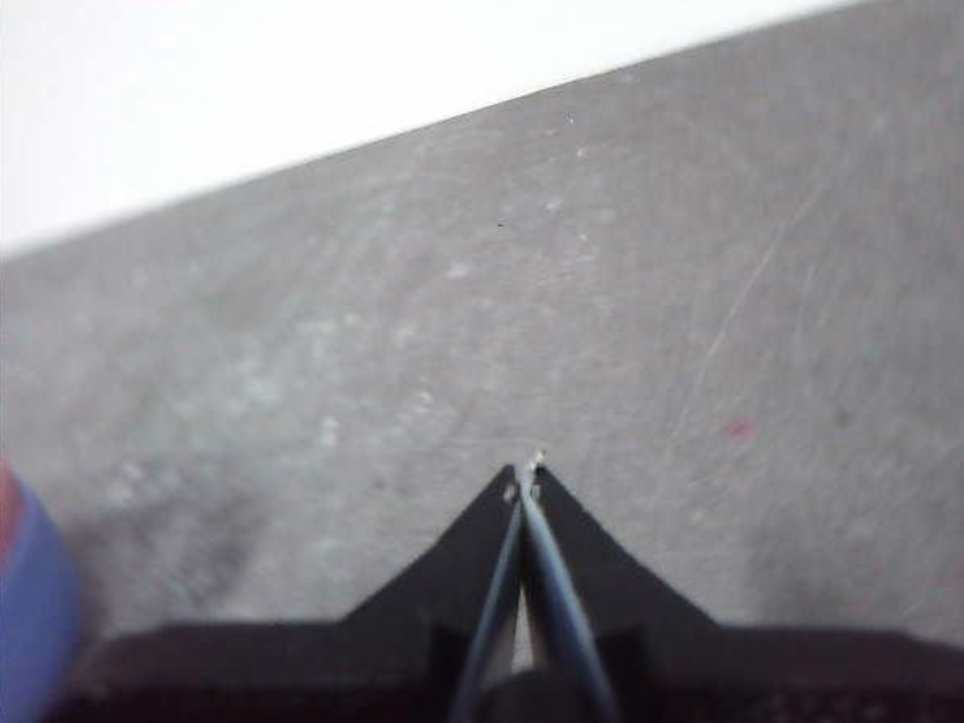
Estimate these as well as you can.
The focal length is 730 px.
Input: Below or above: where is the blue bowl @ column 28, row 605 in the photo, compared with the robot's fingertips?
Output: The blue bowl @ column 28, row 605 appears below the robot's fingertips in the photo.
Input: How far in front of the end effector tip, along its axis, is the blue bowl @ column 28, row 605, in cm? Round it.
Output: 8 centimetres in the pointing direction.
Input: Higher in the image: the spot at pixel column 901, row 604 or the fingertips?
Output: In the image, the fingertips appear higher than the spot at pixel column 901, row 604.
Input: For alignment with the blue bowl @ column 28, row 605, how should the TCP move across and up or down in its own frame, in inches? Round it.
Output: It's 7 inches left and 4 inches down in the gripper's frame.
